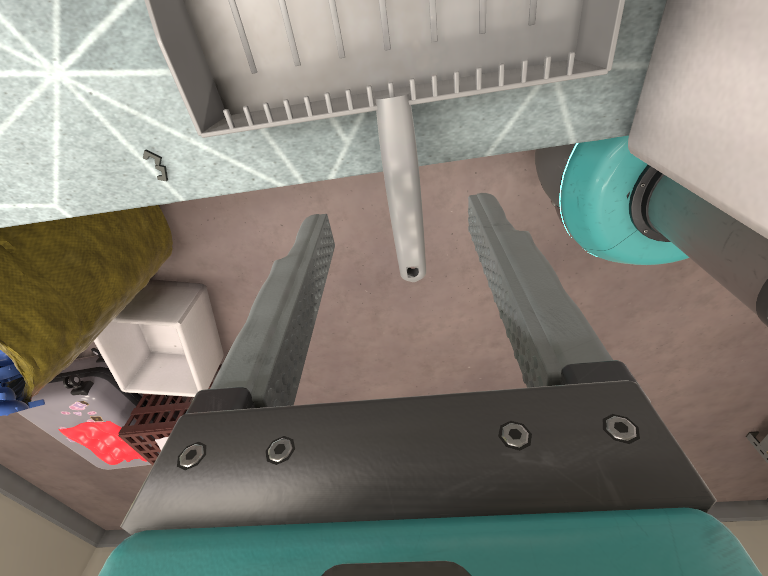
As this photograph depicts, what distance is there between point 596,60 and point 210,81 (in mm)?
241

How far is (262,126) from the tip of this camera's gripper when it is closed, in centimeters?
12.2

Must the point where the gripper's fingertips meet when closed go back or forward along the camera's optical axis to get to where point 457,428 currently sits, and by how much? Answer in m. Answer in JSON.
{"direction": "back", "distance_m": 0.108}

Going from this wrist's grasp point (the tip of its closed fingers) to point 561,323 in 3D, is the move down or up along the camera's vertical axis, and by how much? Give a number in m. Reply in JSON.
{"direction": "down", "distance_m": 0.038}

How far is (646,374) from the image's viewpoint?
1469 millimetres

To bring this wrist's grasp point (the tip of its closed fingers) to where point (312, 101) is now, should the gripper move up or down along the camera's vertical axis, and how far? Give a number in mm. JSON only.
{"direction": "up", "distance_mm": 100}

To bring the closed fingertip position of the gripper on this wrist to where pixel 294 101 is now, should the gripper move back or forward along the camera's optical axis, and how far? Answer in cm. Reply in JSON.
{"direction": "forward", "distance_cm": 9.1}

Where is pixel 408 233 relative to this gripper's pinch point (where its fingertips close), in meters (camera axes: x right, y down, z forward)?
(0.011, -0.008, 0.091)

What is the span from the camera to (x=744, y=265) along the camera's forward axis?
0.420m

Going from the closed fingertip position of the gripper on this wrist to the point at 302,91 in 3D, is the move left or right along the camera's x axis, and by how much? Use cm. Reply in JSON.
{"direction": "left", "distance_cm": 6.3}

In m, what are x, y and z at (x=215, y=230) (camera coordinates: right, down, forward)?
(-0.504, -0.172, 1.097)

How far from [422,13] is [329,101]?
3.21 inches

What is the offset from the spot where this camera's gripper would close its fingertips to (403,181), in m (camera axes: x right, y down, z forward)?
(0.006, -0.039, 0.071)

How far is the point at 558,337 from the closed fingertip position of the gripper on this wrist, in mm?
98

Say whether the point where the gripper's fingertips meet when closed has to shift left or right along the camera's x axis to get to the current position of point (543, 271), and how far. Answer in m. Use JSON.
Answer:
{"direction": "right", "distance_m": 0.039}

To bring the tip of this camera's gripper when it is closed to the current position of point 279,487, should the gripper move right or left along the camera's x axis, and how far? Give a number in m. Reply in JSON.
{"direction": "left", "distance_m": 0.022}

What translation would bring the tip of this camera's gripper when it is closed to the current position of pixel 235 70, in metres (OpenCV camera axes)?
(-0.106, -0.115, 0.080)

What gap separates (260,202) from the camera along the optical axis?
1.040 meters

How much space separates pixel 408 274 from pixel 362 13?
0.559 feet

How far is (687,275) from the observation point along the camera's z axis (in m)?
1.171
